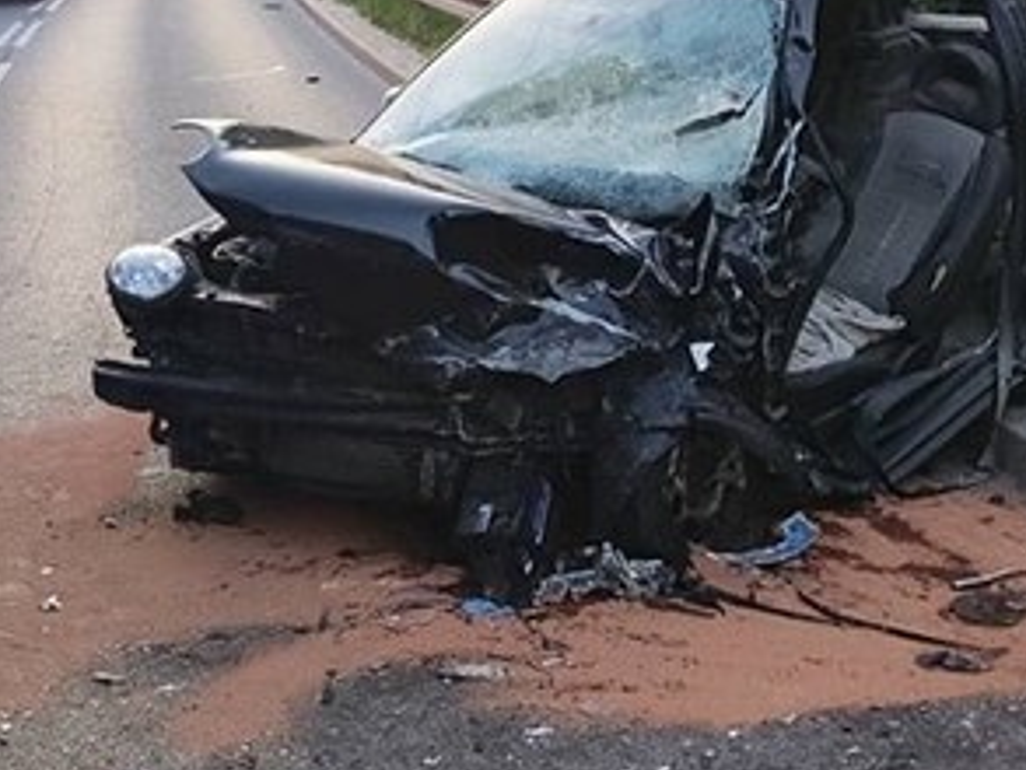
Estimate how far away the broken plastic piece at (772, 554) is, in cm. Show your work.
Edge pixels: (732, 565), (815, 519)
True size ≈ 26.1 cm
Size in the image = √((815 − 732)² + (565 − 519)²) = 95 px
Focal length ≈ 1740 px
Depth = focal length × true size / size in the image = 1740 × 26.1 / 95 = 478.0 cm
